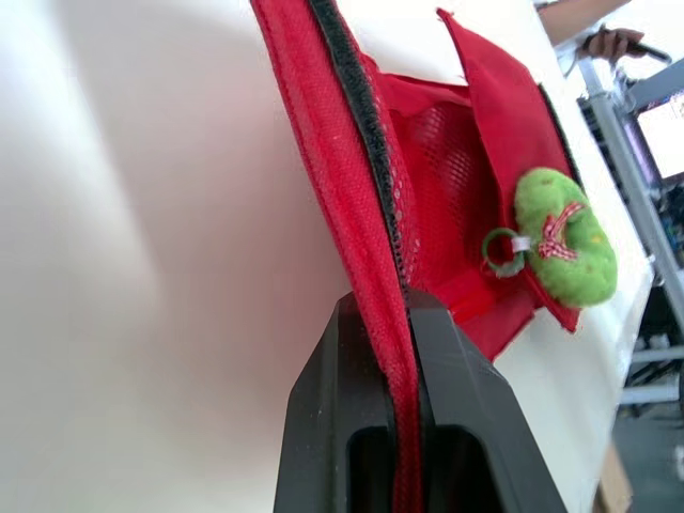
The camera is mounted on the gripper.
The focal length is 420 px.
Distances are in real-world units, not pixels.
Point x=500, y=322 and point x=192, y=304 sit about 6 inches from each other.
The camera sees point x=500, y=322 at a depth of 8 inches.
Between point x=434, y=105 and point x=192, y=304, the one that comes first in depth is point x=192, y=304.
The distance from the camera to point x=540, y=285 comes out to 8 inches.
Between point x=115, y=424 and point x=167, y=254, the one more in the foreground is point x=115, y=424.
